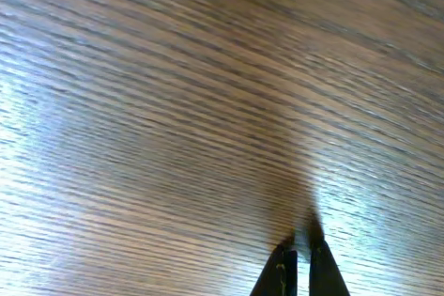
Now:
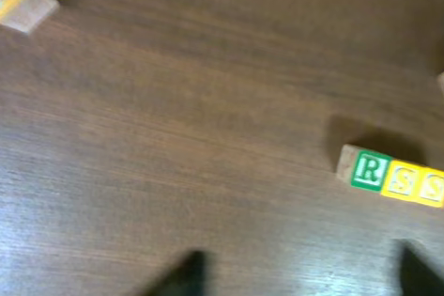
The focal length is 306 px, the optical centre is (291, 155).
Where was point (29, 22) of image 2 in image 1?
out of view
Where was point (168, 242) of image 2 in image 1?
out of view
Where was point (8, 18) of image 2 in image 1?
out of view
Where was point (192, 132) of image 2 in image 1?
[166, 210]
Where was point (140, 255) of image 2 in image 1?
out of view
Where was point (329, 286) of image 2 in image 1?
out of view
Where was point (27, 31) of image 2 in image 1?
out of view
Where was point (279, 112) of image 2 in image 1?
[410, 180]
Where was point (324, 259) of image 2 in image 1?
out of view
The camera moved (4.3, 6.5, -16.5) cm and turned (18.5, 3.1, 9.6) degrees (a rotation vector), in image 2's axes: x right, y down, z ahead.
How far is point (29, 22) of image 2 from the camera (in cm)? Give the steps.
Same point in image 1: out of view, so can't triangulate
Depth by eye ≈ 19.6 cm
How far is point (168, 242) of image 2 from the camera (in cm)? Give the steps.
Same point in image 1: out of view, so can't triangulate
Depth by eye ≈ 24.8 cm
